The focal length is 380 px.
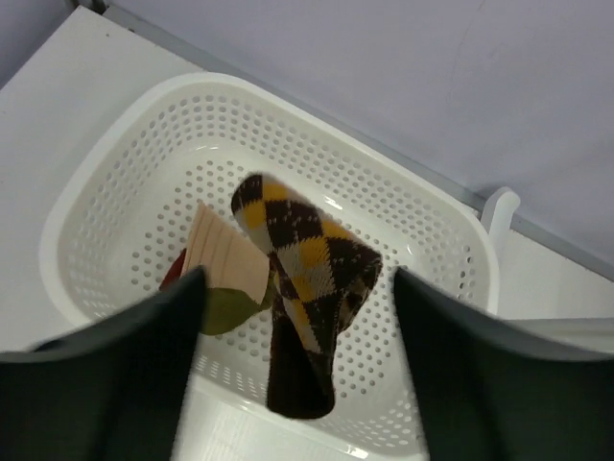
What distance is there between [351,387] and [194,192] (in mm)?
245

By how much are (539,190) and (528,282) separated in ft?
0.373

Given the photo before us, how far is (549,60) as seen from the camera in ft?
1.029

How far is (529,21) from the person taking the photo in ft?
0.964

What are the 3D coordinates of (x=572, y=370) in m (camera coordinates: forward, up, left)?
(0.050, -0.018, -0.035)

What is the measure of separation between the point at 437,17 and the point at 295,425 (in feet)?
1.123

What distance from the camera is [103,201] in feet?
0.987

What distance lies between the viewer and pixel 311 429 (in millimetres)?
262

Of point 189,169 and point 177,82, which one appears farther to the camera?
point 189,169

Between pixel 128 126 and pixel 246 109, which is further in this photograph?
pixel 246 109

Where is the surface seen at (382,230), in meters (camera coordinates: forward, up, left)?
(0.417, 0.003, -0.082)

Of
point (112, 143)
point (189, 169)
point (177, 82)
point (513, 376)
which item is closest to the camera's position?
point (513, 376)

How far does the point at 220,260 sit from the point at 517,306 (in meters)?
0.354

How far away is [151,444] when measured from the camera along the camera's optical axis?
0.092m

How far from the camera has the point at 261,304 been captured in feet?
1.090

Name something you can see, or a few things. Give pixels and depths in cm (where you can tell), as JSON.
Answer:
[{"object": "tan-and-olive sock", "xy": [223, 264], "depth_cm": 33.1}, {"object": "brown argyle sock", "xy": [305, 289]}]

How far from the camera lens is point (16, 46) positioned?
15.20 inches

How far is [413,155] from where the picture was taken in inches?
18.91
